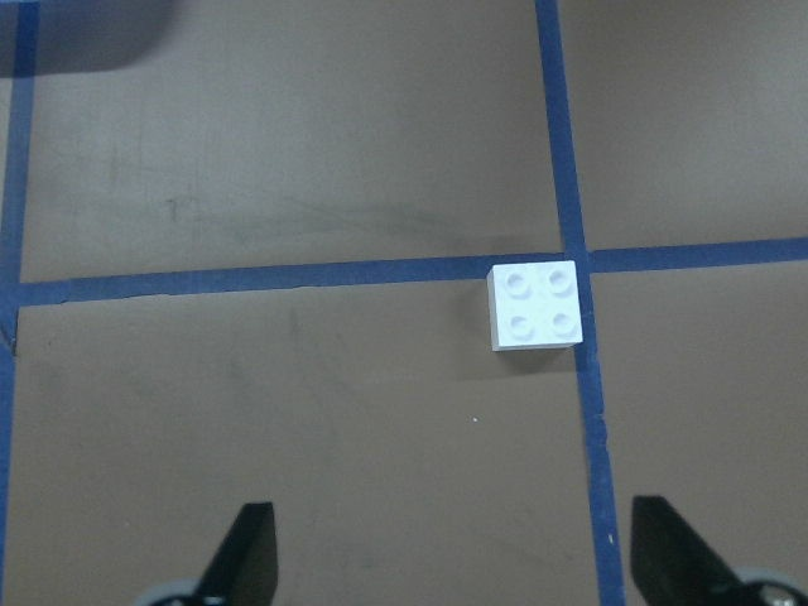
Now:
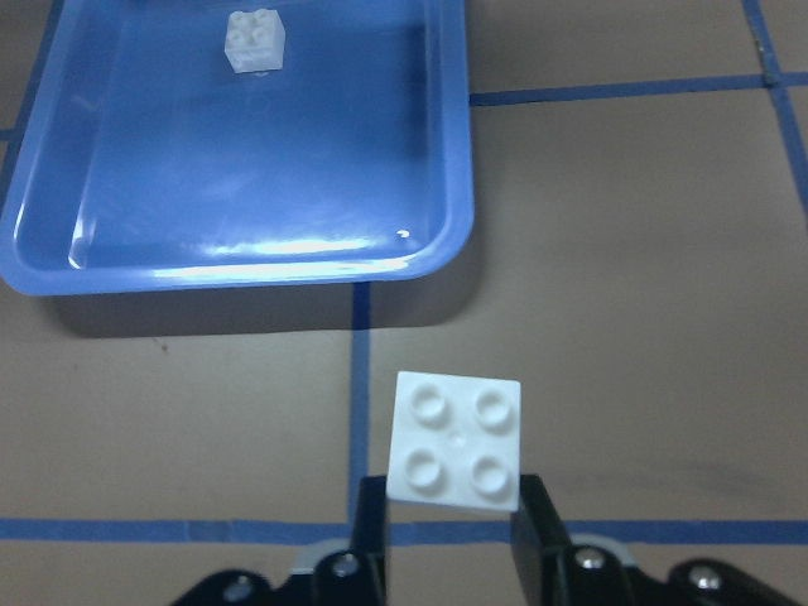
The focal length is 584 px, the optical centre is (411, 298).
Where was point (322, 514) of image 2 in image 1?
out of view
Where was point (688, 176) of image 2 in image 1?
out of view
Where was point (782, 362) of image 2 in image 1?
[480, 104]
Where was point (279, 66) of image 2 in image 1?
out of view
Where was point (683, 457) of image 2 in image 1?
[368, 202]
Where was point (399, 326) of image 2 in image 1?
[70, 73]
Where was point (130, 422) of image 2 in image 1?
out of view
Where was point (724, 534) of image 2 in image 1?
[399, 275]
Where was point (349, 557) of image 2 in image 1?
on the gripper
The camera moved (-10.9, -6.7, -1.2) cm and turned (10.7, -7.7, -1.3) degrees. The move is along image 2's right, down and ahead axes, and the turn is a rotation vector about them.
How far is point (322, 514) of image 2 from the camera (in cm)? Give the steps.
Same point in image 1: out of view, so can't triangulate
Estimated depth ≈ 27.8 cm
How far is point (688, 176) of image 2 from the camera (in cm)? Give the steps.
Same point in image 1: out of view, so can't triangulate
Estimated depth ≈ 31.9 cm
